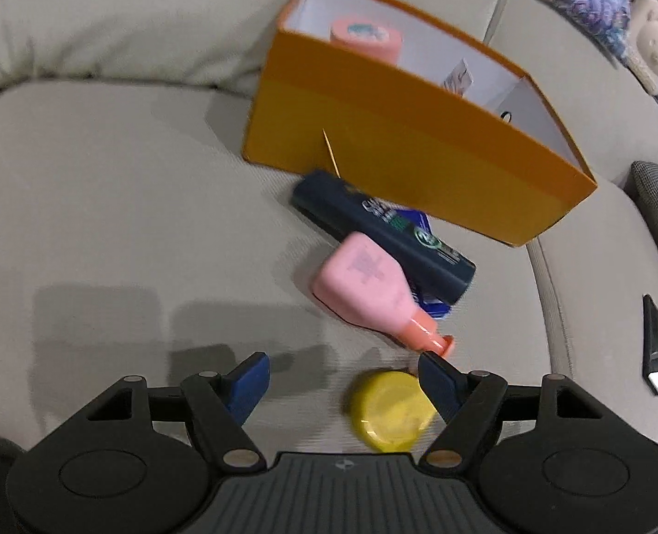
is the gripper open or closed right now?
it's open
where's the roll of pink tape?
in the orange box
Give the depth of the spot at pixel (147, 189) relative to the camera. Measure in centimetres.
Approximately 22.0 cm.
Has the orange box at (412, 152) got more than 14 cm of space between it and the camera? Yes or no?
yes
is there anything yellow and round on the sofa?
yes, there's a round yellow object near the gripper.
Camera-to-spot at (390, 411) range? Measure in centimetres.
The depth is 18.3 cm.
